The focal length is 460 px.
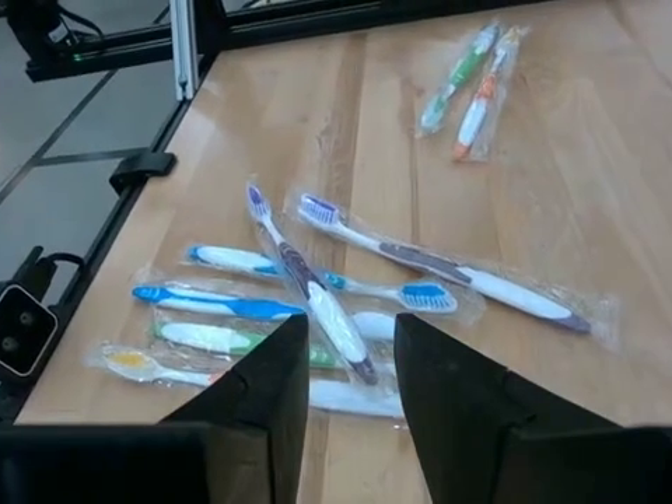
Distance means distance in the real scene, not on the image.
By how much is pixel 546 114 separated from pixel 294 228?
0.703ft

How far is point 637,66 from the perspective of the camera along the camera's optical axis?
1.236 feet

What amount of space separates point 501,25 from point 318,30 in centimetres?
19.8

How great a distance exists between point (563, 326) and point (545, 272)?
0.036 meters

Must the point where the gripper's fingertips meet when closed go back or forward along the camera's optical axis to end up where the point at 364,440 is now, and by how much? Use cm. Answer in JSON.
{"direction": "forward", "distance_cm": 10.3}

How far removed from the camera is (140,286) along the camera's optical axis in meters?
0.297

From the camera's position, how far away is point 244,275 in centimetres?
28.9

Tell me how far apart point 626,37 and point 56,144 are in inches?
95.70

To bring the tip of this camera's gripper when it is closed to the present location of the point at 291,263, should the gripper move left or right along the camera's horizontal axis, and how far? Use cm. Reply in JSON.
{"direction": "left", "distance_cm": 3.0}

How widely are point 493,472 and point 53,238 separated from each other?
196.2 cm

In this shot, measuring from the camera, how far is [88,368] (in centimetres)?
26.4

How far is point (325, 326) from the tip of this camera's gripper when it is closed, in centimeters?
12.5

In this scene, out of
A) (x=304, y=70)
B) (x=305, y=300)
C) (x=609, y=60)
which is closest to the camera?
(x=305, y=300)

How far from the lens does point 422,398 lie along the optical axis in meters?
0.087

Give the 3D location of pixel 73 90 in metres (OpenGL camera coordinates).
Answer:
(-1.572, 0.968, -2.585)

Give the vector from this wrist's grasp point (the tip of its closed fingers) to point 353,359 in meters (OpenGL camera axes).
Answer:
(0.005, -0.032, -0.105)

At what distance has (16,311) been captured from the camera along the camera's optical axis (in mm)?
251

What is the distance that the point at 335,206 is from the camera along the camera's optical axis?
0.325 metres

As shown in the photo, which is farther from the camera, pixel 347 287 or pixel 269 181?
pixel 269 181

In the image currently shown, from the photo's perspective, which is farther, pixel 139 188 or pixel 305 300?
pixel 139 188

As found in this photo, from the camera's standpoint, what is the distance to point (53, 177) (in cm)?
197.1

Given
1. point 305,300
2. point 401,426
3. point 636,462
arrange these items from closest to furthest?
1. point 636,462
2. point 401,426
3. point 305,300

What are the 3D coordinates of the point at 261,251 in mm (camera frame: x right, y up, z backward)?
(-52, 0, -306)

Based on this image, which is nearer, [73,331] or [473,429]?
[473,429]

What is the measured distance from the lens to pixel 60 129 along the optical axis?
226.7cm

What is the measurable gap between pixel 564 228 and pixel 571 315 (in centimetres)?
6.5

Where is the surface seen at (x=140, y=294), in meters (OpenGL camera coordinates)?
(-0.129, -0.028, -0.290)
